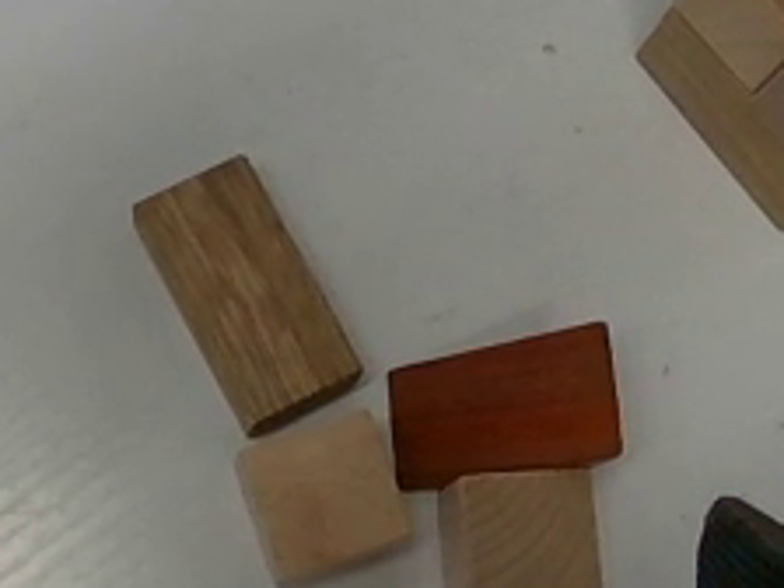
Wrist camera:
Prompt: The arm nudges the tan cube @ (327, 502) directly toward the reddish-brown block @ (530, 400). In which image direction does the tan cube @ (327, 502) move, left or right?
Response: Right.

Prompt: Cropping steadily from the left border, which object starts losing pixels first: the reddish-brown block @ (530, 400) or the tan cube @ (327, 502)?
Response: The tan cube.

